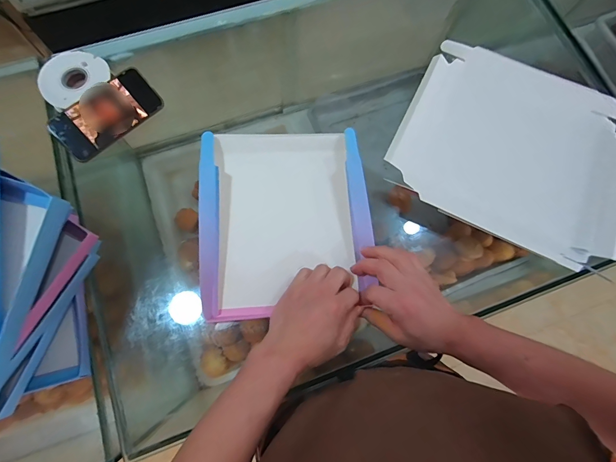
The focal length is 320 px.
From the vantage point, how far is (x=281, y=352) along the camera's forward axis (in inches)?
14.33

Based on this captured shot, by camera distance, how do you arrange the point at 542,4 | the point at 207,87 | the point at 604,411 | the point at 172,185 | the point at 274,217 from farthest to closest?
the point at 207,87
the point at 172,185
the point at 542,4
the point at 274,217
the point at 604,411

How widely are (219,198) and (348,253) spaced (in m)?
0.20

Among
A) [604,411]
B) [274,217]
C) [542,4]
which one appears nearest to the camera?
[604,411]

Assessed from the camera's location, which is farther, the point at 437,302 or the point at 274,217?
the point at 274,217

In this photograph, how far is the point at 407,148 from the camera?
50.4 cm

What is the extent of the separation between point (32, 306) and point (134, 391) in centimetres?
38.7

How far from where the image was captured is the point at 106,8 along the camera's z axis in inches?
56.69

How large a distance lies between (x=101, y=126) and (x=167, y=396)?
0.54 meters

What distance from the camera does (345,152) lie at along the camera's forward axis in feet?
1.64

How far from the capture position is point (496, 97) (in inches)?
21.56

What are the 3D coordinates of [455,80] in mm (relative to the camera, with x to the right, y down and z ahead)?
(244, -251, 547)

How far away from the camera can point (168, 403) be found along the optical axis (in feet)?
2.13

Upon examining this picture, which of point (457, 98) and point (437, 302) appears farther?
point (457, 98)

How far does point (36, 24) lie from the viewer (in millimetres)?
1379

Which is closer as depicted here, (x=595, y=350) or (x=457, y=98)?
(x=457, y=98)

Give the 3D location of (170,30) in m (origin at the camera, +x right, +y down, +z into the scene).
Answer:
(-0.244, -0.355, 0.551)

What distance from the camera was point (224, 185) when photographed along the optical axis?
469 mm

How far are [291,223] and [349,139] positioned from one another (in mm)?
157

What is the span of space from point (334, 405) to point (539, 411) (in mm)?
167

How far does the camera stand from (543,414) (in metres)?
0.26

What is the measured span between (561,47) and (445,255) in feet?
1.50

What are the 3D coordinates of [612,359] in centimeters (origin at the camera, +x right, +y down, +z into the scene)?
(131.9, 56.1, 148.0)
